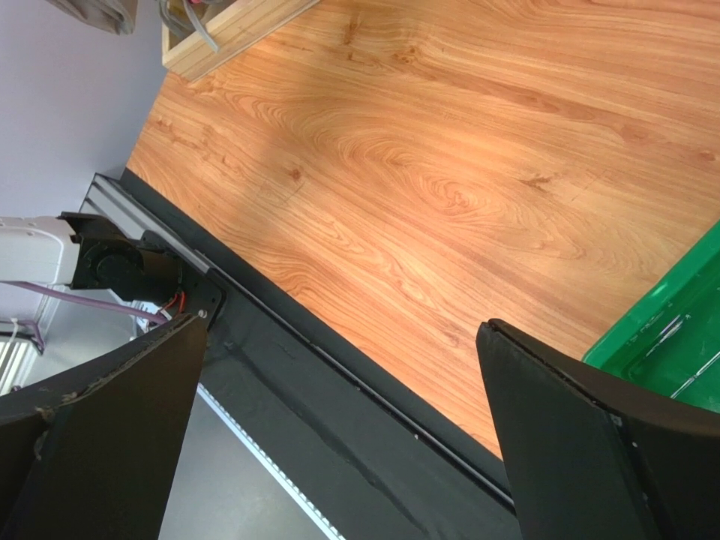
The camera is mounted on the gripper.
**Question:** Tell me the distance from the camera to the spot at (57,169).
(A) 121.7 inches (B) 59.8 inches (C) 29.4 inches (D) 247.7 inches
**Answer:** C

**Question:** Given 40 inches, is the spot at (211,258) nearer the camera than that?
(A) Yes (B) No
**Answer:** A

**Question:** Find which of the spot at (426,144) and the spot at (1,468) lies farther from the camera.
(A) the spot at (1,468) (B) the spot at (426,144)
**Answer:** B

**Question:** Can you tell if the spot at (547,474) is more than 9.5 inches away from the camera?
(A) No (B) Yes
**Answer:** A

**Question:** Give me the range from the camera to the spot at (87,333).
(A) 88.4 inches (B) 16.2 inches (C) 50.2 inches (D) 28.5 inches
**Answer:** D

